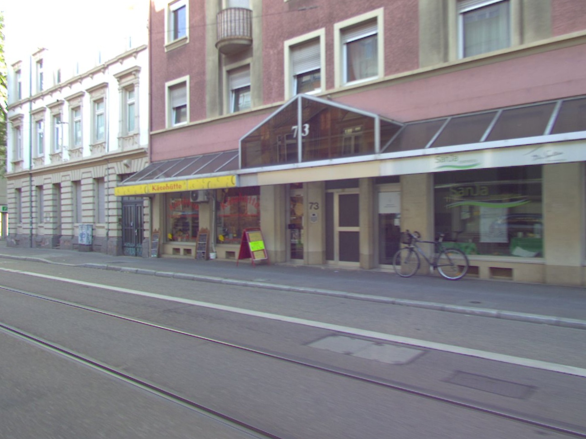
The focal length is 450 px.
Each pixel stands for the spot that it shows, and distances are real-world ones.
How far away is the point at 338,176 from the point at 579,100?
4961mm

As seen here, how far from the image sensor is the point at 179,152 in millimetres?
16997

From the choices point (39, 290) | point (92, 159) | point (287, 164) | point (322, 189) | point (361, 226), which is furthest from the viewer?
point (92, 159)

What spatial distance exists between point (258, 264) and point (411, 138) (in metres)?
6.00

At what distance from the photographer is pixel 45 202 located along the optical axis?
81.3 feet

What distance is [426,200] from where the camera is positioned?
11.0 meters

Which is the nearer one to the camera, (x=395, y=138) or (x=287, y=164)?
(x=395, y=138)

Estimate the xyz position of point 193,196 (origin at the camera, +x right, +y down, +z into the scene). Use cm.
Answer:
(-354, -79, 1600)

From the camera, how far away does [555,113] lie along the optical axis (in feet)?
28.2

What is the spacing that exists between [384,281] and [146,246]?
11422 mm

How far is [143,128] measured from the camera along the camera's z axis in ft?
60.6

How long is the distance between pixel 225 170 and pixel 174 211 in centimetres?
618

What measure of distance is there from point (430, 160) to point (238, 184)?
5.60 metres

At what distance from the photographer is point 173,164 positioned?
1658cm

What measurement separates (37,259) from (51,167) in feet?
23.9

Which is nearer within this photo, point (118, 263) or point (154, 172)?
point (118, 263)

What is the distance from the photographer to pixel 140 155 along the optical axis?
1860cm

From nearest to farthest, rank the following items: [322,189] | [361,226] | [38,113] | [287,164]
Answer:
1. [287,164]
2. [361,226]
3. [322,189]
4. [38,113]

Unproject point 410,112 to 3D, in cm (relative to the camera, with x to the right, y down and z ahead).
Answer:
(287, -257, 1114)

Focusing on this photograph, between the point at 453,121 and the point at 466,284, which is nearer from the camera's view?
the point at 466,284

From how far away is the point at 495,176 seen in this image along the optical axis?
1491cm

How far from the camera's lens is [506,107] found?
9860 mm

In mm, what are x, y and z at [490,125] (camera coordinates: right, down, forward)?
(3924, -1834, 9098)
